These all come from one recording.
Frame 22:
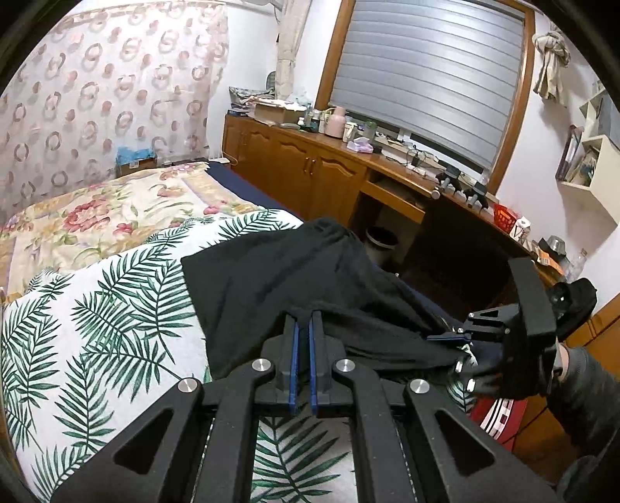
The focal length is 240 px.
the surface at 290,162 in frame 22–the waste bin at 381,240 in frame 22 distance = 81 centimetres.
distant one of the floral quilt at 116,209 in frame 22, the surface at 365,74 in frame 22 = The surface at 365,74 in frame 22.
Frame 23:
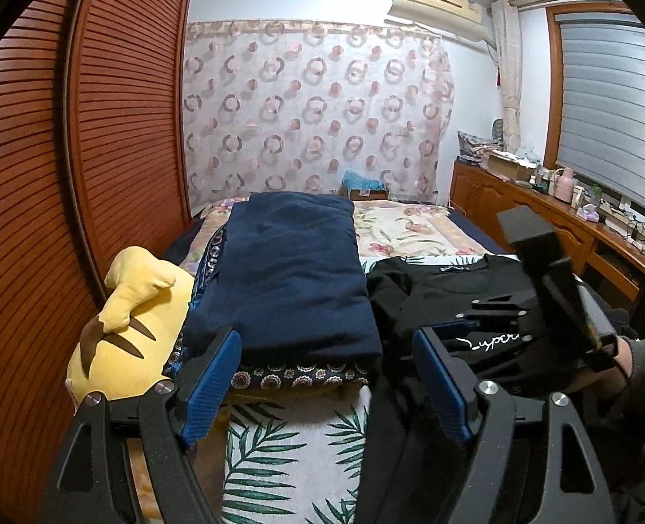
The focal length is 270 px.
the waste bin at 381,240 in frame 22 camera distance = 156 centimetres.
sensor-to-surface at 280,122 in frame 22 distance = 149 centimetres.
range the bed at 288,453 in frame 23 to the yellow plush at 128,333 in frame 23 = 34 centimetres.
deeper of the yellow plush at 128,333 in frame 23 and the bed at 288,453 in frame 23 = The yellow plush.
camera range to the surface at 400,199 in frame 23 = 215 centimetres.
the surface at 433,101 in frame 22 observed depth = 113 centimetres.
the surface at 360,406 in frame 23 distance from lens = 21 centimetres.
